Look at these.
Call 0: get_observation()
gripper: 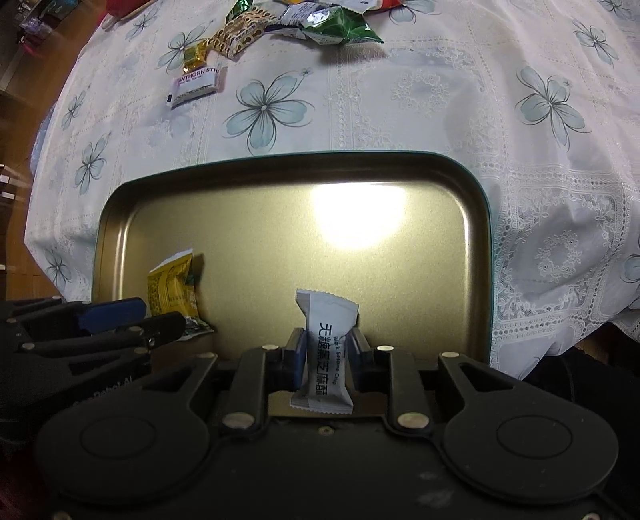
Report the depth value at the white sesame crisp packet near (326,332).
The camera is 5.4 inches from the white sesame crisp packet near (326,332).
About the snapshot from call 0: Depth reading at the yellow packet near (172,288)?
Roughly 7.6 inches from the viewpoint.
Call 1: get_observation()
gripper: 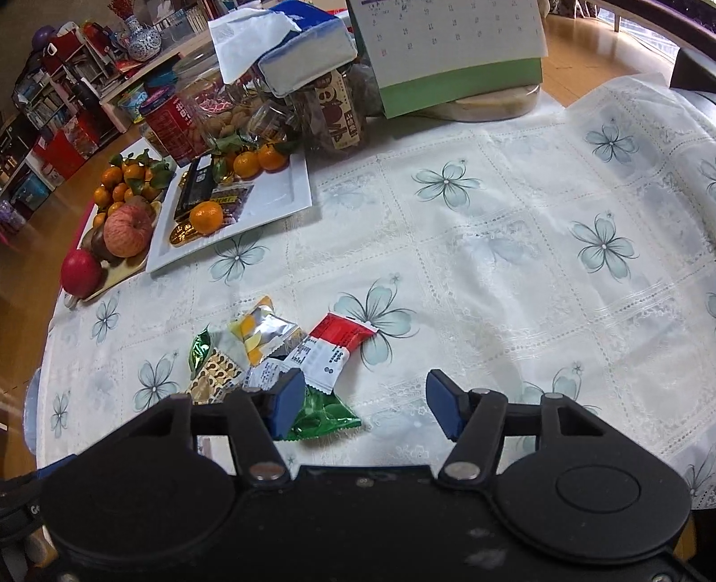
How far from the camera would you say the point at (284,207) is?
About 14.1 inches.
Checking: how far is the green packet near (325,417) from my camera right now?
About 9.3 inches.
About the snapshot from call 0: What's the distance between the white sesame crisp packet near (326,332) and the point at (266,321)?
It comes to 3.1 inches.
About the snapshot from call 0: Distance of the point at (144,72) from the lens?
10.5 inches.
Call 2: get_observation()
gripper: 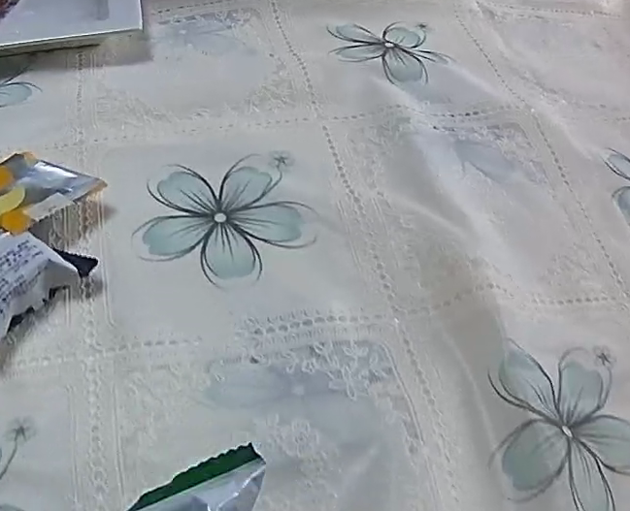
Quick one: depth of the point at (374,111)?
The point at (374,111) sits about 15.5 inches away.
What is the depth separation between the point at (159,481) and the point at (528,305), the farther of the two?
The point at (528,305) sits 2.7 inches further back.
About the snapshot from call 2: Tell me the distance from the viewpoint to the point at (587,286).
12.8 inches from the camera.
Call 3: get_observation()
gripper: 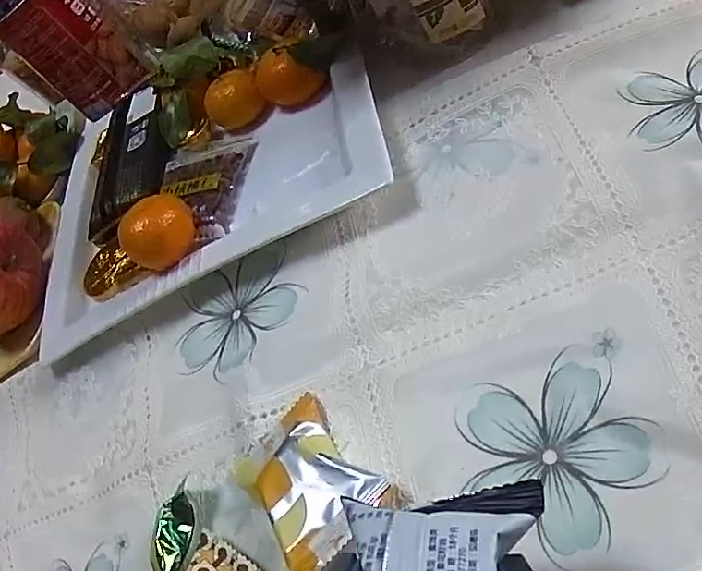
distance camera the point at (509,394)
About 10.3 inches.
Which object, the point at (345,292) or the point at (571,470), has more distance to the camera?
Farther: the point at (345,292)
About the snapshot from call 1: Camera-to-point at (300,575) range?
It's about 1.3 inches away.
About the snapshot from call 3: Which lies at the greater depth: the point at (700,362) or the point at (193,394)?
The point at (193,394) sits farther back.
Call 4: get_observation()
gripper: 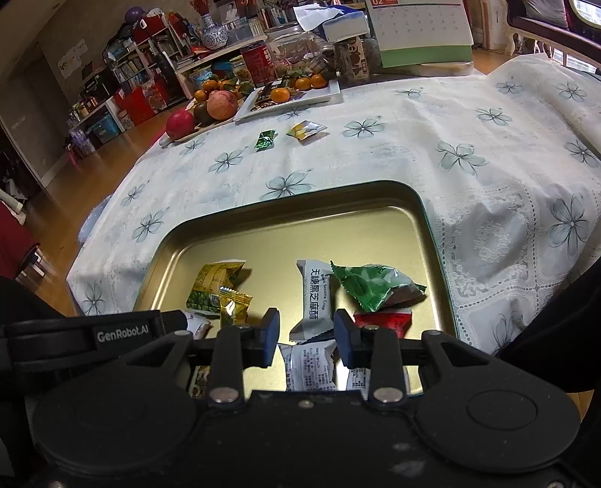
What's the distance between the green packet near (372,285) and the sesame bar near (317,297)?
Estimated: 1.8 inches.
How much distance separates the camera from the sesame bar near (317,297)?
I'd say 8.9 inches.
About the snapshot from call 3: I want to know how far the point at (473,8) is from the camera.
The point at (473,8) sits about 14.1 inches away.
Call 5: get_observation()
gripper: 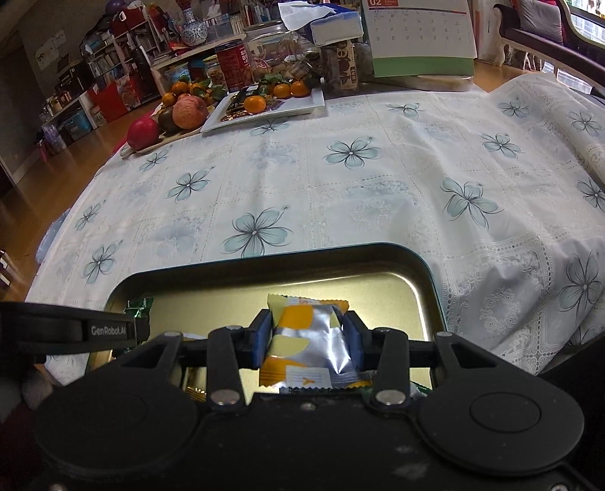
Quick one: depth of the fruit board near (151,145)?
Roughly 21.2 inches.
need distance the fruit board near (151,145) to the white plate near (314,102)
That's roughly 14.8 inches.
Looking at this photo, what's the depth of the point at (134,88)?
Maybe 79.6 inches.
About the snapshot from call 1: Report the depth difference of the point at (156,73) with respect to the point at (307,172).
Just about 45.5 inches.
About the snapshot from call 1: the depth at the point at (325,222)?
Approximately 14.2 inches.
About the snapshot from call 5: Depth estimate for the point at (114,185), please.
I'd say 18.7 inches.
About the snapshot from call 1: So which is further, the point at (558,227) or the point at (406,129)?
The point at (406,129) is farther.
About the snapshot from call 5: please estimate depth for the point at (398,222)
Roughly 11.0 inches.
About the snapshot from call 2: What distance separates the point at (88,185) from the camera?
About 12.4 inches.
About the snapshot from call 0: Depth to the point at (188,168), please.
It's roughly 7.5 inches from the lens.
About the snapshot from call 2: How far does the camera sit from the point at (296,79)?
Close to 16.1 inches.
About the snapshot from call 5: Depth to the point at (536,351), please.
Somewhere near 8.0 inches.
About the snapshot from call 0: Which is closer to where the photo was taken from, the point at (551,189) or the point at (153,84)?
It looks like the point at (551,189) is nearer.
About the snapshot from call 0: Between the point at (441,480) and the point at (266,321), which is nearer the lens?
That's the point at (441,480).
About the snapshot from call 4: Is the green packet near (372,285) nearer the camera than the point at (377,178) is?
Yes.
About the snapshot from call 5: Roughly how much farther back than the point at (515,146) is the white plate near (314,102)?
I'd say 5.4 inches.
